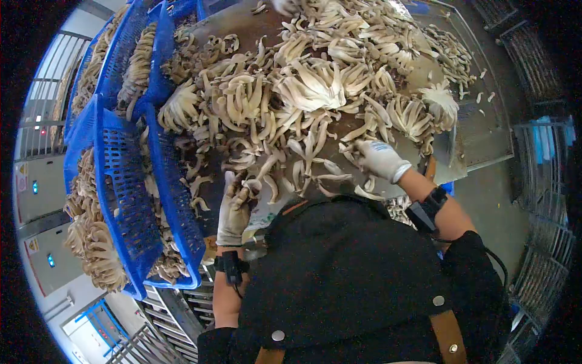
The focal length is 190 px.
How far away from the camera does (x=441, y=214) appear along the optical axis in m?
0.272

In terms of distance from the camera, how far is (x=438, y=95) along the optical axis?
1.136ft

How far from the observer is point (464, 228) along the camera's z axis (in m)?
0.259

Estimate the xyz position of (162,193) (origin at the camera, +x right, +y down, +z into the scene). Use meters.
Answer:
(-0.378, 0.017, 0.424)

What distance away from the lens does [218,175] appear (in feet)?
1.787

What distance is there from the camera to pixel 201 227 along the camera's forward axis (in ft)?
1.914

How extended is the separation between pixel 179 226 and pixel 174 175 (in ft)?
0.508

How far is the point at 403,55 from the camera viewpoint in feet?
1.313

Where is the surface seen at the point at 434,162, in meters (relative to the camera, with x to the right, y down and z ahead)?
(0.426, -0.078, 0.460)

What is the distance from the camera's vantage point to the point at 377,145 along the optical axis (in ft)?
1.233

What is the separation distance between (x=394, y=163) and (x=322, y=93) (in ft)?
0.704

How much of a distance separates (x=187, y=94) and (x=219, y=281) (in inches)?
20.27

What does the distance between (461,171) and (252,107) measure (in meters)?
0.705

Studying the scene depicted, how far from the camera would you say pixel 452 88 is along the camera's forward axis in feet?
1.640

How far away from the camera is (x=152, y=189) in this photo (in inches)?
15.71

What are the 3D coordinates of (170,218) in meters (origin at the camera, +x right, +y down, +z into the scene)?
(-0.354, 0.085, 0.428)
